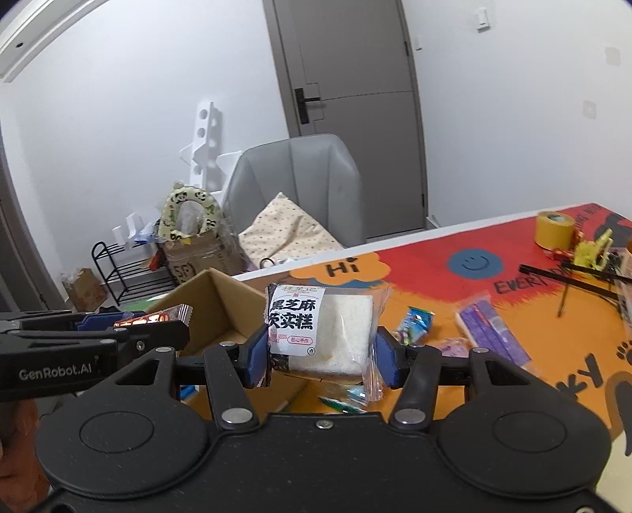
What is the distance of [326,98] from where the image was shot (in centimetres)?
164.5

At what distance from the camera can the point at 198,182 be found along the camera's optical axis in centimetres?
165.3

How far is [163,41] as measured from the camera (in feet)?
4.238

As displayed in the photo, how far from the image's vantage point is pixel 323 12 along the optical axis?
1348 millimetres

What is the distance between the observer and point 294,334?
0.130 m

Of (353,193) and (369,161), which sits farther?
(369,161)

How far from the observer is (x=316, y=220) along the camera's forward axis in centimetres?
106.9

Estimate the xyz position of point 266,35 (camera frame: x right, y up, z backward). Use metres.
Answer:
(-0.357, 1.383, -1.398)

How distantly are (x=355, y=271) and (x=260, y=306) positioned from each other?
218 millimetres

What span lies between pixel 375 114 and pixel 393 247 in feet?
5.003

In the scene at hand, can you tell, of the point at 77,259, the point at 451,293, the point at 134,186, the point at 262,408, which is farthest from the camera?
the point at 77,259

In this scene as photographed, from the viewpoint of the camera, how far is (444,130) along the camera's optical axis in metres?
1.488

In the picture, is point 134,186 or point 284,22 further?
point 134,186

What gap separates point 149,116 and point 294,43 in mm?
1045

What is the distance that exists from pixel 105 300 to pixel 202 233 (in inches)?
53.29

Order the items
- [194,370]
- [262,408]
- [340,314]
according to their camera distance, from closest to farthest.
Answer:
1. [194,370]
2. [340,314]
3. [262,408]

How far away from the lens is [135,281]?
2016mm

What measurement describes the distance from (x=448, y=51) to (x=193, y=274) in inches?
77.22

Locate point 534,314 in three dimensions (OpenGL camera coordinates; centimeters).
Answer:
(27.3, -7.0, -30.8)

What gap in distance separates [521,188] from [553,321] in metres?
0.910

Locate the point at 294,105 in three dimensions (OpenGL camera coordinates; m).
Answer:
(-0.185, 0.963, -1.646)

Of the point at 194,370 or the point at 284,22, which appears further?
the point at 284,22

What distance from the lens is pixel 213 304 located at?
36.0 cm
